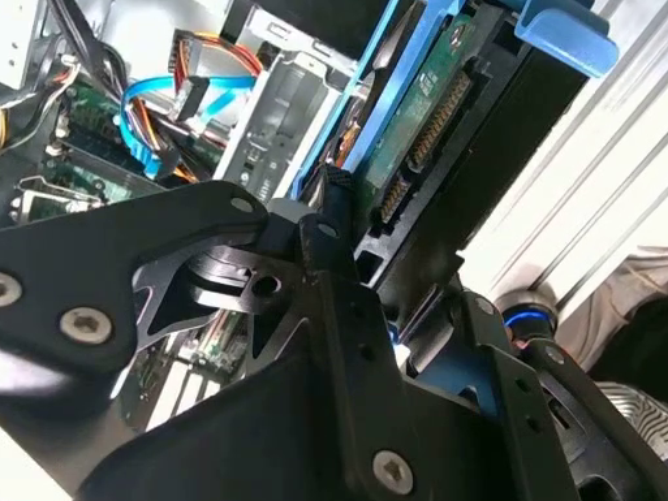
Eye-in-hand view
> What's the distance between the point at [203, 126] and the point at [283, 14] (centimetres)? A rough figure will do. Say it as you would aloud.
Sixteen centimetres
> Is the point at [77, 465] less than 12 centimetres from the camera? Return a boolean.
True
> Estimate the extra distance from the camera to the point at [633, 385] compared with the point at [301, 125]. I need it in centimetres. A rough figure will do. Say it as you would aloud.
Forty-eight centimetres
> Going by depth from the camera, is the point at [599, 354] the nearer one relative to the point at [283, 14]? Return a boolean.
False
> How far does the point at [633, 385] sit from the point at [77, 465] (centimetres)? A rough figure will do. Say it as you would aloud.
Eighty-nine centimetres
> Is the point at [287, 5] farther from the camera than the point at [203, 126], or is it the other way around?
The point at [203, 126]
